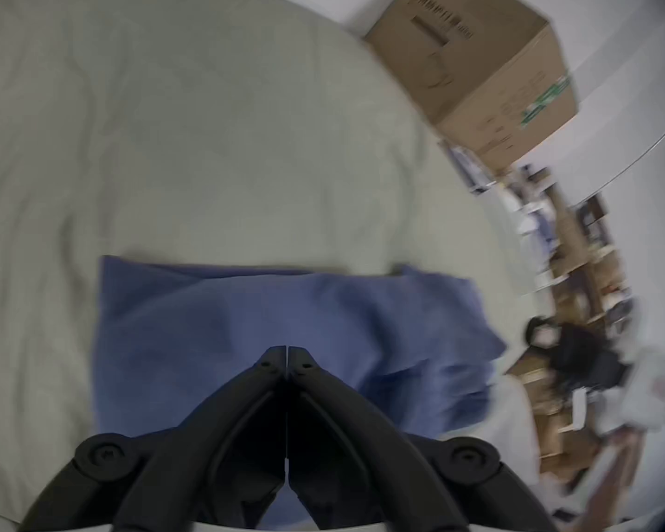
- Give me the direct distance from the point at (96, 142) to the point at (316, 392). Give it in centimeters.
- A string stretched from the point at (96, 142) to the point at (316, 392) would measure 23.4 centimeters.
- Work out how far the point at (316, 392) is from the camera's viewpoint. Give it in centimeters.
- From the viewpoint of this photo, the point at (316, 392) is 7.9 centimeters away.
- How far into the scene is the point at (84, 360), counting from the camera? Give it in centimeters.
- Looking through the camera, the point at (84, 360) is about 9.9 centimeters away.
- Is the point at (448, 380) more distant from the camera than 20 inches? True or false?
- False
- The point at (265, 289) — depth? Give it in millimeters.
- Measured from the camera, the point at (265, 289) is 180 millimeters away.
